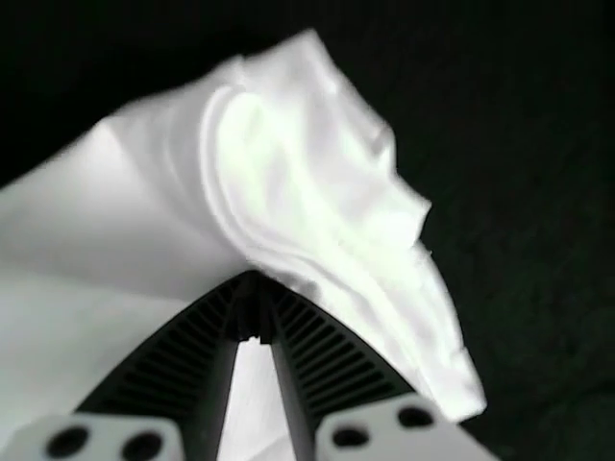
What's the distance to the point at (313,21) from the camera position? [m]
I'd say 0.127 meters.
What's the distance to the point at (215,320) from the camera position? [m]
I'd say 0.116 meters.
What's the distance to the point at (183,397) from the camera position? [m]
I'd say 0.091 meters.
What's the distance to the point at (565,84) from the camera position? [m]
I'd say 0.123 meters.
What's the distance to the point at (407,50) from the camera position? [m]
I'd say 0.126 meters.
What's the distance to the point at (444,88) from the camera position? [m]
I'd say 0.126 meters.
